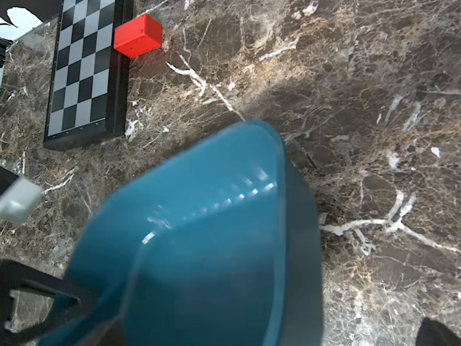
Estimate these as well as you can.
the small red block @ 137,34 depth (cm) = 37
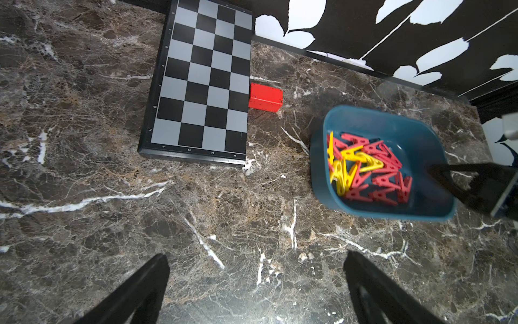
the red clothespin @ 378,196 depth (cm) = 33
